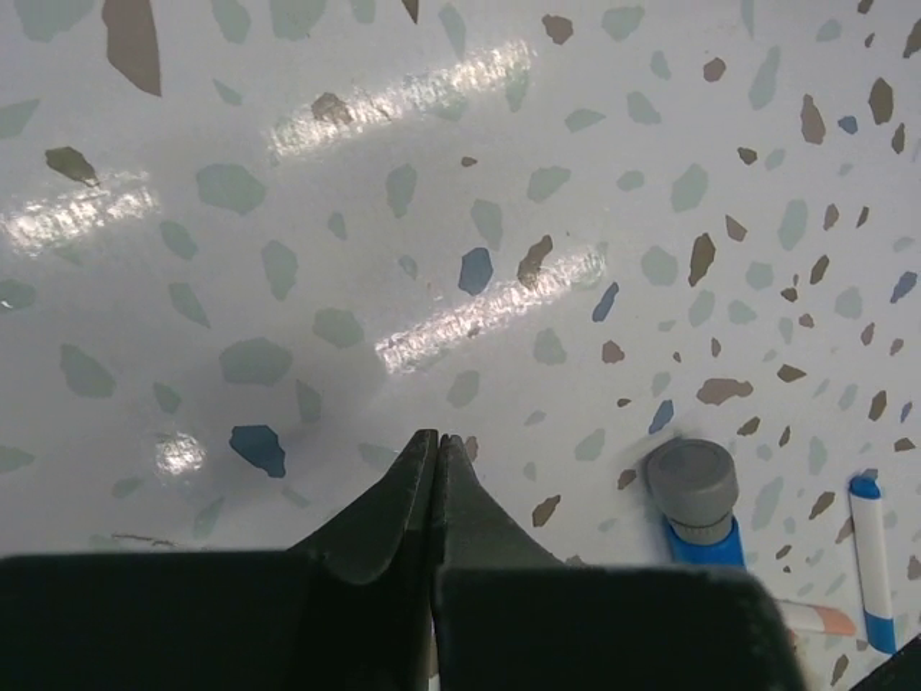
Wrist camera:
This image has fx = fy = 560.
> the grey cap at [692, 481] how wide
Roughly 3.1 cm.
